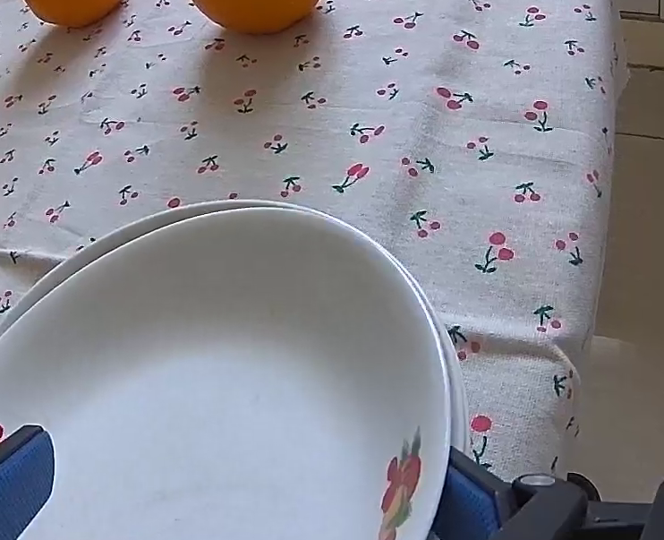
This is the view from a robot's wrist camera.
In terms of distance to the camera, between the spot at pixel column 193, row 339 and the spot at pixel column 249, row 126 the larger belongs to the spot at pixel column 249, row 126.
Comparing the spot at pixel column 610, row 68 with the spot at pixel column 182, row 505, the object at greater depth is the spot at pixel column 610, row 68.
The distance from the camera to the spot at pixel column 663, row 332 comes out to 778 millimetres.
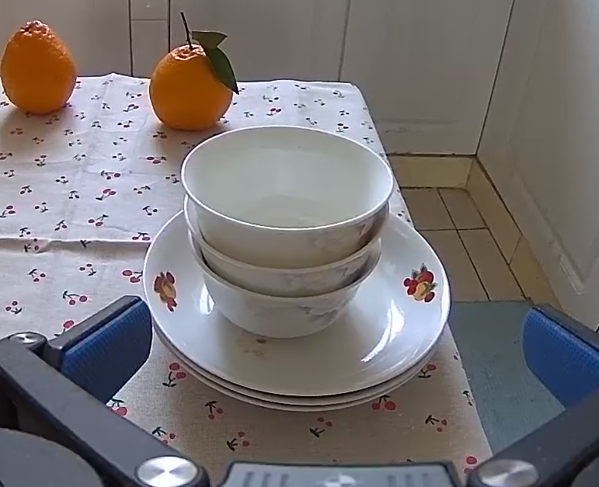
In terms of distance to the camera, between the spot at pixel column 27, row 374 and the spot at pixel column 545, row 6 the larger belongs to the spot at pixel column 545, row 6.
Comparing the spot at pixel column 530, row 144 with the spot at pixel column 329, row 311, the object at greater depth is the spot at pixel column 530, row 144.
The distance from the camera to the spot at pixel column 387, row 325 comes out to 358 millimetres.
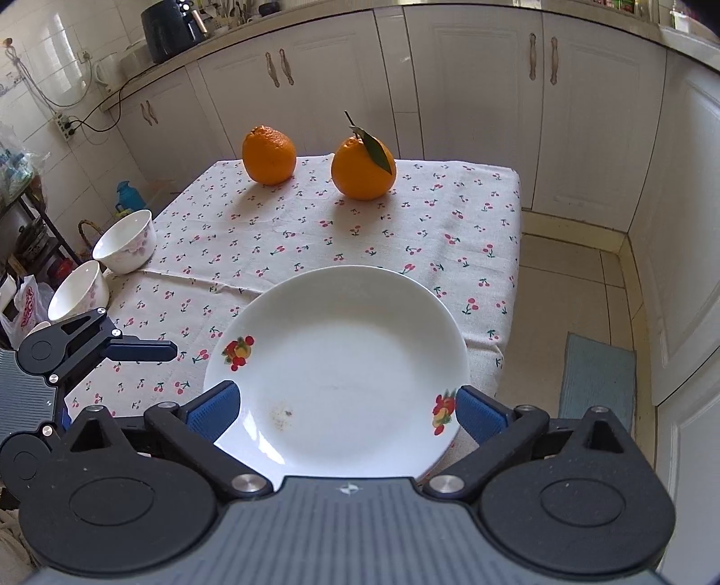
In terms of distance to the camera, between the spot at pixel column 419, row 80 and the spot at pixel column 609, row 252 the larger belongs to the spot at pixel column 609, row 252.
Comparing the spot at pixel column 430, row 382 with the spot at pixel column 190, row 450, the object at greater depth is the spot at pixel column 430, row 382.
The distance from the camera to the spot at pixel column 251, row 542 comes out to 41 millimetres.
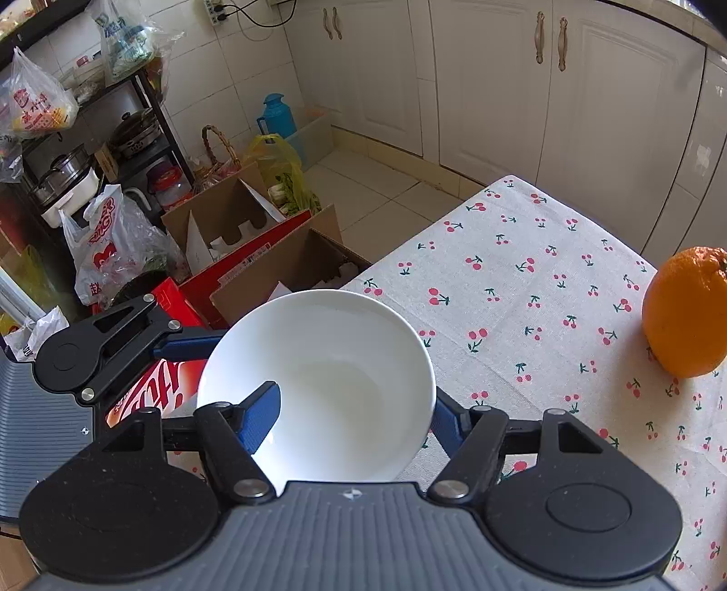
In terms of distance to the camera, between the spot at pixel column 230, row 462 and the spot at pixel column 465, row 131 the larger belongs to the spot at pixel column 465, row 131.
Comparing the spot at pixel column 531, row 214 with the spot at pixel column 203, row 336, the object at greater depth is the spot at pixel column 531, row 214.
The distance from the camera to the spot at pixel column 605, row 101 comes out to 496 millimetres.
